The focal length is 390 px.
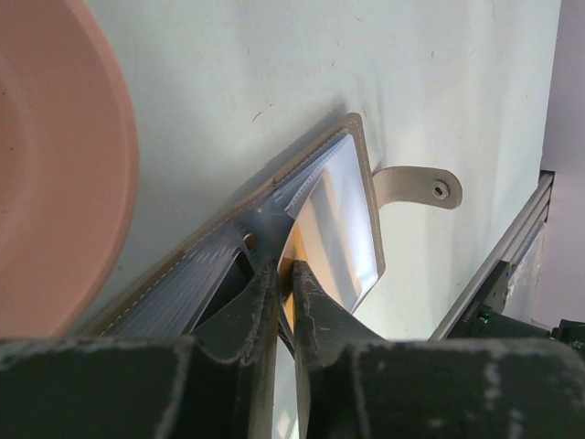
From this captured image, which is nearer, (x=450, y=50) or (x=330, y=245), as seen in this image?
(x=330, y=245)

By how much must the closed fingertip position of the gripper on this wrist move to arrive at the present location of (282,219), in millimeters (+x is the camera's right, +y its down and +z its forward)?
(0, -18, 2)

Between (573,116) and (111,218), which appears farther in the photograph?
(573,116)

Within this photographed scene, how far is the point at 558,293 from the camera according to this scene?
648mm

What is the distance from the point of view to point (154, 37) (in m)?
0.11

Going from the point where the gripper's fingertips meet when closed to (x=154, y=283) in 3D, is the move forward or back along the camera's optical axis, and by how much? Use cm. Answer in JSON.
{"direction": "back", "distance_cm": 2.8}

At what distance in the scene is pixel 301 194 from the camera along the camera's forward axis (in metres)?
0.16

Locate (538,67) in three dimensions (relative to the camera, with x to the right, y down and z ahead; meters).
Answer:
(0.254, -0.157, 0.405)

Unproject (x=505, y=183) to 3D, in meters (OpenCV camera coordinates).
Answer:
(0.219, -0.037, 0.405)

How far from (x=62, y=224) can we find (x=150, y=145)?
0.142ft

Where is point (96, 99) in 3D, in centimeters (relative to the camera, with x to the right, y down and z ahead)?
(-3.3, -2.0, 6.6)

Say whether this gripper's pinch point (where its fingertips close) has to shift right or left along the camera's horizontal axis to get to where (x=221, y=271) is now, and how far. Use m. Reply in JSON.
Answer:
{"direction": "left", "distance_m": 0.020}

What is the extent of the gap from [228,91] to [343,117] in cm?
6.4

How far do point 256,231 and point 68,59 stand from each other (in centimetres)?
8.8

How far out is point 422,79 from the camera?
0.752 ft

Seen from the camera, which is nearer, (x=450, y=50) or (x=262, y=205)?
(x=262, y=205)

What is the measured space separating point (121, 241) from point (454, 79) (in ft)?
0.84

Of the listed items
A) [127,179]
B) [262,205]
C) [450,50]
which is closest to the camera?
[127,179]

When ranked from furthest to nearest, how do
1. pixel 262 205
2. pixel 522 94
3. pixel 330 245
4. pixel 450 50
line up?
1. pixel 522 94
2. pixel 450 50
3. pixel 330 245
4. pixel 262 205

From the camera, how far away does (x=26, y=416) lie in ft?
0.10

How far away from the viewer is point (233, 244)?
0.14 m

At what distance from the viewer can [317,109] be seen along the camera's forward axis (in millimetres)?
167

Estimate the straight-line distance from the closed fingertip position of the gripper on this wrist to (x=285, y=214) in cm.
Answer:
2.1

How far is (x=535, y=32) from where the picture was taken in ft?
1.22

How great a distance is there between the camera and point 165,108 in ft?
0.38

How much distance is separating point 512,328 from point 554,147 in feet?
1.04

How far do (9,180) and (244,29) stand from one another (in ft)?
0.28
